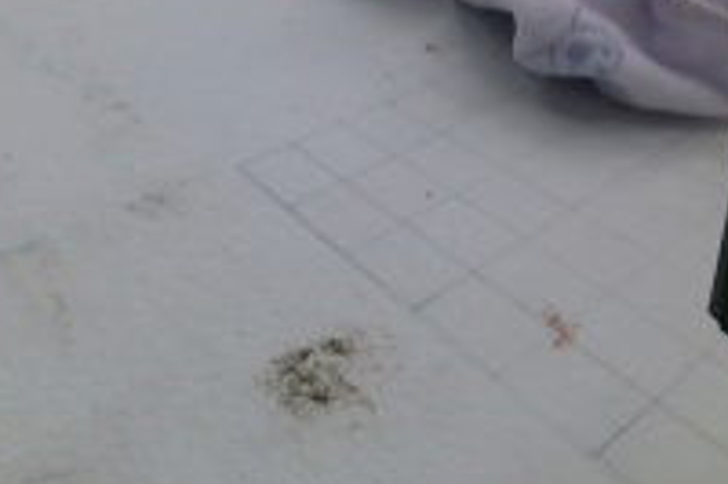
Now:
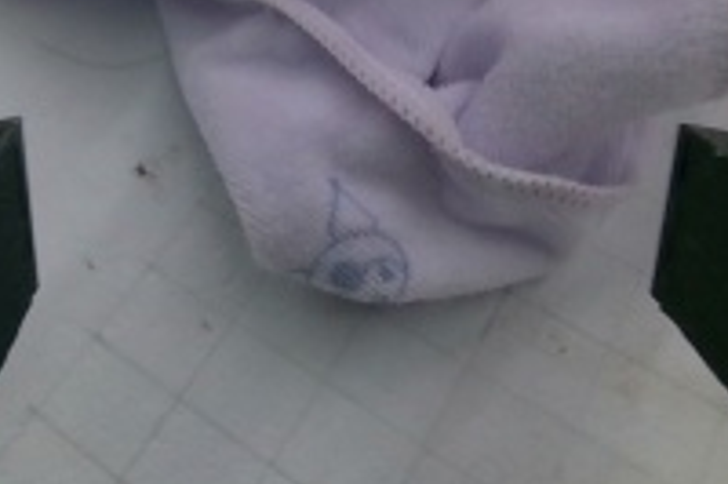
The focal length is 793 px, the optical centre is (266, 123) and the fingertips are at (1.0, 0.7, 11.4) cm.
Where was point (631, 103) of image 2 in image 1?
out of view
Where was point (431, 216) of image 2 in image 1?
[641, 48]
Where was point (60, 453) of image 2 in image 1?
[355, 139]
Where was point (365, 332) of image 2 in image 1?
[581, 129]
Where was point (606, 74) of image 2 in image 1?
out of view
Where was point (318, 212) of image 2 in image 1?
[566, 11]
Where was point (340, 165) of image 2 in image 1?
out of view
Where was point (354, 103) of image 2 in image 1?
out of view
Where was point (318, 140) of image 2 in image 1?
out of view
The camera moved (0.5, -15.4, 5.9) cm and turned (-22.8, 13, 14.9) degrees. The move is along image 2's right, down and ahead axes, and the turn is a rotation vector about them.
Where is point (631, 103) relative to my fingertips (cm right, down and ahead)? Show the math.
Same point in image 1: out of view, so can't triangulate
Estimated depth ≈ 15.1 cm
Right of the camera = (x - centre x) × depth / focal length = (631 - 266) × 15.1 / 793 = 7.0 cm
Down from the camera = (y - centre y) × depth / focal length = (103 - 123) × 15.1 / 793 = -0.4 cm
Offset = (right, down, depth) - fingertips = (7.0, -0.4, 15.1) - (1.0, 0.7, 11.4) = (6.0, -1.1, 3.7) cm
Would closing now pinch that exact spot? no
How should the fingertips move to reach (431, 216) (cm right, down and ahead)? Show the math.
Same point in image 1: (641, 48)
Lens distortion: small
With the camera's turn undone = (641, 48) rotated by (22.8, -13, -14.9) degrees = (400, -362)
Parallax in y = -362 - 216 = -578 px
Pixels from centre = -362 - 123 = -485 px
Depth = (focal length × move down - pixels from centre × move ahead) / parallax = (793 × (-15.4) - (-485) × 5.9) / (-578) = (-12212.2 - (-2861.5)) / (-578) = -9350.7 / (-578) = 16.2 cm
Right of the camera = (x - centre x) × depth / focal length = (431 - 266) × 16.2 / 793 = 3.4 cm
Down from the camera = (y - centre y) × depth / focal length = (216 - 123) × 16.2 / 793 = 1.9 cm
Offset = (right, down, depth) - fingertips = (3.4, 1.9, 16.2) - (1.0, 0.7, 11.4) = (2.4, 1.2, 4.8) cm
Would closing now pinch that exact spot? no
